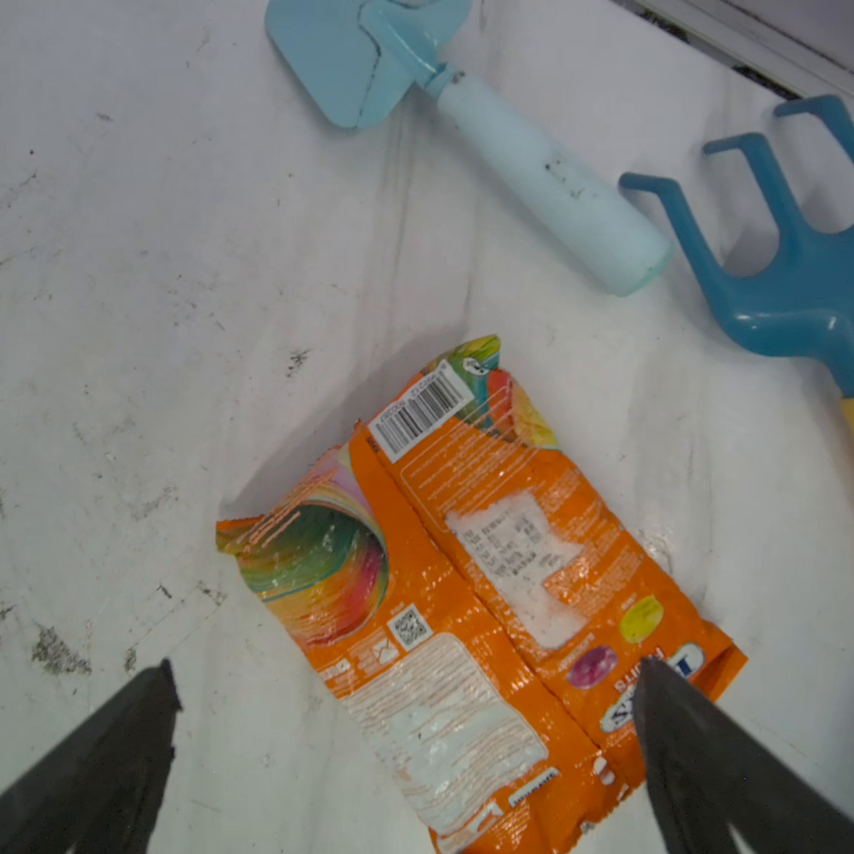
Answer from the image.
### Determine the lateral and vertical displacement of the end effector required to align it with the light blue toy shovel seen at (356, 48) in the gripper frame. Use a full sentence.
In its own frame, the gripper should go toward the light blue toy shovel seen at (356, 48) by 18 millimetres to the left and 124 millimetres up.

### Straight-line distance, gripper fingertips to the orange packet seen at (588, 606)? Use a full sentence.
From the fingertips, the distance to the orange packet seen at (588, 606) comes to 93 millimetres.

### How far should I advance the hand so its fingertips are level with the light blue toy shovel seen at (356, 48)? Use a full sentence.
Looking down the gripper's axis, the fingertips are behind the light blue toy shovel seen at (356, 48) by 162 millimetres.

